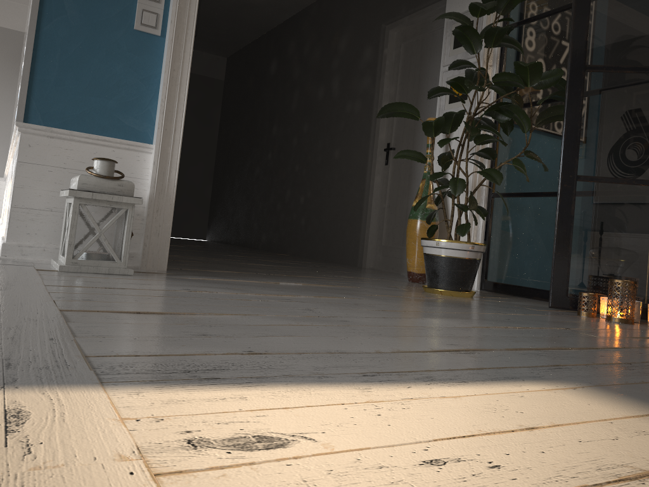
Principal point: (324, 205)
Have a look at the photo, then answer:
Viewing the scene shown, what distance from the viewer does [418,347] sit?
134 centimetres

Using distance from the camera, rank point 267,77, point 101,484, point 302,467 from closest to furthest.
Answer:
1. point 101,484
2. point 302,467
3. point 267,77

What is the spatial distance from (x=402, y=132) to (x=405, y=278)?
4.83ft

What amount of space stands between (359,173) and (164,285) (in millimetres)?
3472

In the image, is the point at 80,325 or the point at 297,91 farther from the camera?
the point at 297,91

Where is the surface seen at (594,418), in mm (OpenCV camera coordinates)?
(424, 334, 879)

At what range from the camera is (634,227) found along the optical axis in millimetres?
2686

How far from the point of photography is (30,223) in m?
2.44

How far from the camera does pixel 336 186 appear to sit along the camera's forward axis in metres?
5.69

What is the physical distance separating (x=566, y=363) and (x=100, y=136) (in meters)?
2.13

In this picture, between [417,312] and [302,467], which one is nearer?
[302,467]

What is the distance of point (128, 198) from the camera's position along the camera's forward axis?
7.58 ft

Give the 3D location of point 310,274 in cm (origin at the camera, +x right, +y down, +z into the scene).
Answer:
(-9, 44, 353)

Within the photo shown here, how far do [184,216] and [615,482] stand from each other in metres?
8.60

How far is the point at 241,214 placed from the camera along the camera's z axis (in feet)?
25.6

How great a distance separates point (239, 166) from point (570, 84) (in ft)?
19.2

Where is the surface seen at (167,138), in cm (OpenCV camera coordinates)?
(-76, -32, 271)

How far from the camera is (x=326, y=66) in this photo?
6194 millimetres

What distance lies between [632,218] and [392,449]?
2.48m

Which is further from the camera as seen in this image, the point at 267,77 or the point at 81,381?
the point at 267,77

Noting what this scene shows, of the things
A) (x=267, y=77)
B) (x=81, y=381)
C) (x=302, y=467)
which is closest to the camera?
(x=302, y=467)

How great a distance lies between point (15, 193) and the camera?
2.41 meters

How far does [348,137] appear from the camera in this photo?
5603mm
